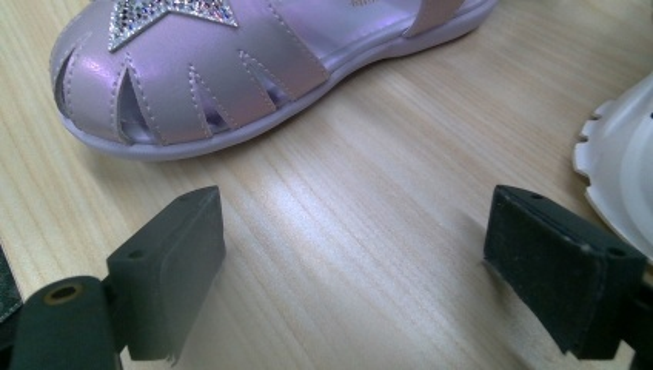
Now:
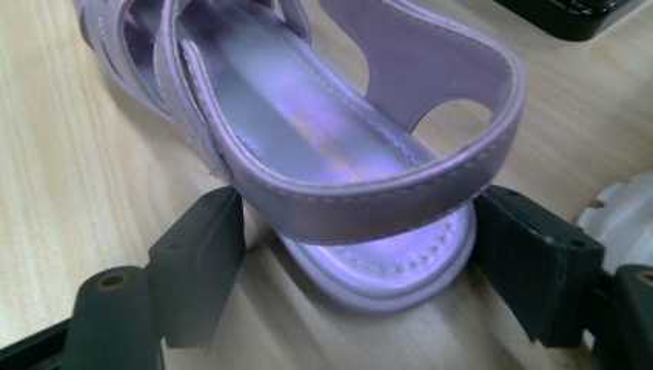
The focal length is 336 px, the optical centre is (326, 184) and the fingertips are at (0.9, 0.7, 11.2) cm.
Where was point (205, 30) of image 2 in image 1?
out of view
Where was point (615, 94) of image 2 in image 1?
[597, 31]
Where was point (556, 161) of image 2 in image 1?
[555, 88]
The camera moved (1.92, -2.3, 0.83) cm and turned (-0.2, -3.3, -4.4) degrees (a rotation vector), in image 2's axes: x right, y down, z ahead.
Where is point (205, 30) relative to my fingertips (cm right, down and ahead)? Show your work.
Match in image 1: out of view, so can't triangulate
Estimated depth ≈ 11.0 cm
Right of the camera = (x - centre x) × depth / focal length = (205 - 326) × 11.0 / 336 = -4.0 cm
Down from the camera = (y - centre y) × depth / focal length = (30 - 184) × 11.0 / 336 = -5.0 cm
Offset = (right, down, depth) - fingertips = (-4.0, -5.0, 11.0) - (0.9, 0.7, 11.2) = (-4.9, -5.7, -0.2) cm
Would the fingertips close on that exact spot? no
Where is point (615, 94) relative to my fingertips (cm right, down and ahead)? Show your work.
Match in image 1: (597, 31)
Lens distortion: small
Without the rotation = (597, 31) rotated by (0.2, 3.3, 4.4) degrees = (643, 45)
Shift in y = 45 - 94 = -49 px
Pixels from centre = 45 - 184 = -139 px
Depth = (focal length × move down - pixels from centre × move ahead) / shift = (336 × (-2.3) - (-139) × 0.83) / (-49) = (-772.8 - (-115.37)) / (-49) = -657.43 / (-49) = 13.4 cm
Right of the camera ≈ 11.7 cm
Down from the camera ≈ -3.6 cm
Offset = (right, down, depth) - fingertips = (11.7, -3.6, 13.4) - (0.9, 0.7, 11.2) = (10.8, -4.3, 2.2) cm
Would the fingertips close on that exact spot? no
